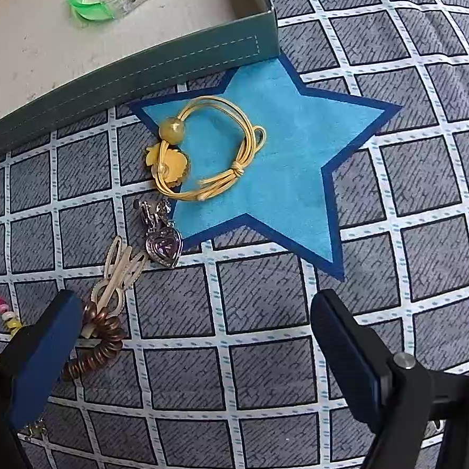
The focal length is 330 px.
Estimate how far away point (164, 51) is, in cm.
13.4
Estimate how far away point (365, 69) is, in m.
0.137
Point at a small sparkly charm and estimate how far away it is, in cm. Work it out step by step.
Pixel: (164, 241)
Opposite edges: (155, 206), (169, 267)
Span in pixels = sqrt((169 - 155)**2 + (267 - 206)**2) = 63 px
Actual span ~ 2.9 cm
Distance from the camera = focal length * actual span / span in pixels = 330 * 2.9 / 63 = 15.2 cm
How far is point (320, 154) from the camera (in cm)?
13.9
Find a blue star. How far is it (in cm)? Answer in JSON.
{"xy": [283, 196], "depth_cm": 14.1}
